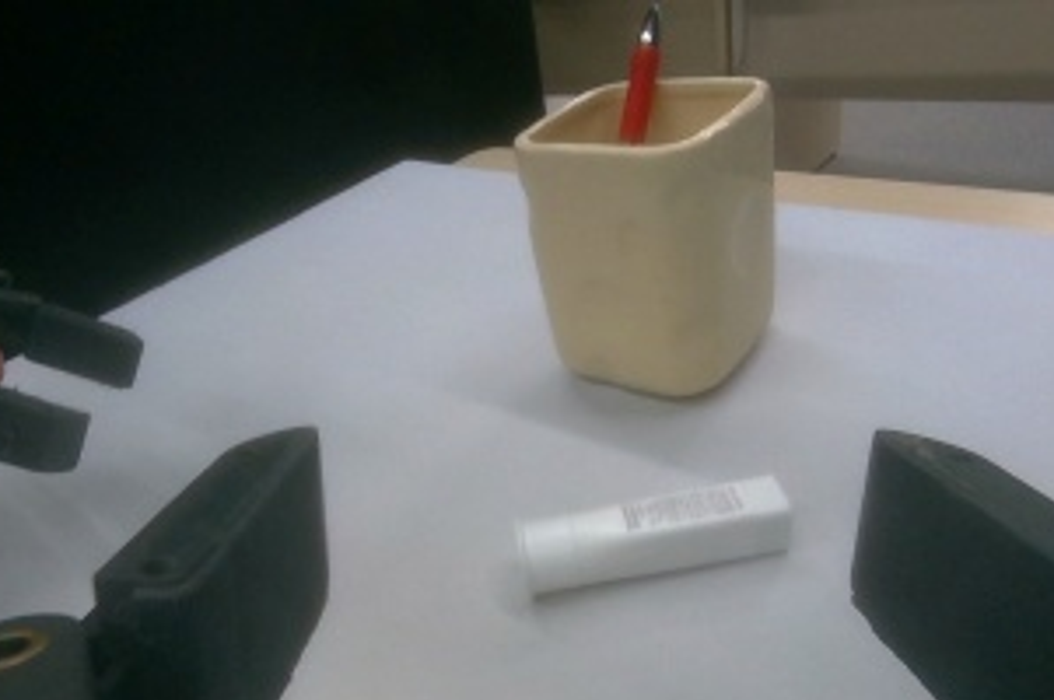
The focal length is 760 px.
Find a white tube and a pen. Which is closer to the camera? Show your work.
White tube: at (719, 523), depth ≈ 24.4 cm
Pen: at (649, 50), depth ≈ 31.2 cm
Compare the depths: 24.4 < 31.2
Answer: white tube
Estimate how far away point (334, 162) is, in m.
1.281
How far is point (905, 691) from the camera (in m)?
0.207
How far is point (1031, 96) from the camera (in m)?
1.443
